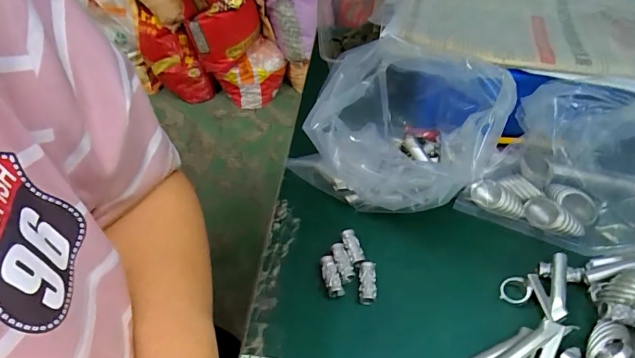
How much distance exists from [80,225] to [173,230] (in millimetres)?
81

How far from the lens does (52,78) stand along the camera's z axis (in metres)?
0.198

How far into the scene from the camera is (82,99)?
21.4 cm

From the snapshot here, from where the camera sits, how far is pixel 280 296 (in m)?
0.331

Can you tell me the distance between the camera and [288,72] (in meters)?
1.952

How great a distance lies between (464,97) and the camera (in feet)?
1.275

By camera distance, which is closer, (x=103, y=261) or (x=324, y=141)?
(x=103, y=261)

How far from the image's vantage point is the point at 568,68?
14.13 inches

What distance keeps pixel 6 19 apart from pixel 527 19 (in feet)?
1.401

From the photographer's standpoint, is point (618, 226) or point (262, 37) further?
point (262, 37)

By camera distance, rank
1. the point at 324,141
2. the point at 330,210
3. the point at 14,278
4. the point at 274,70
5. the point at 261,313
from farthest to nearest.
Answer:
the point at 274,70 → the point at 330,210 → the point at 324,141 → the point at 261,313 → the point at 14,278

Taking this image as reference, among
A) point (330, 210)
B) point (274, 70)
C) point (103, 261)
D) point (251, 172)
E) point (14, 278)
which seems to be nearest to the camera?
point (14, 278)

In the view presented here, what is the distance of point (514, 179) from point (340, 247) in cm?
16.9

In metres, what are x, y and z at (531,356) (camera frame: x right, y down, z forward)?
(0.143, 0.118, 0.274)

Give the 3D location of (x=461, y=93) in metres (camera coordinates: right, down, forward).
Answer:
(0.133, -0.079, 0.386)

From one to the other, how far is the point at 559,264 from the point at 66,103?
1.109 ft

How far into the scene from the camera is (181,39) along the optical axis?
1957mm

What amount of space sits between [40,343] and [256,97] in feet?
5.870

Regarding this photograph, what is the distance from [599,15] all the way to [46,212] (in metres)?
0.508

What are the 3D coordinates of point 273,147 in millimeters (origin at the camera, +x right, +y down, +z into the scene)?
(-173, -126, 1693)

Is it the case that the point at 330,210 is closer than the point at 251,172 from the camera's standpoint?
Yes

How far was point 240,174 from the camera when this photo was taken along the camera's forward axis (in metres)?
1.536

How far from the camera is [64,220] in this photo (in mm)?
190
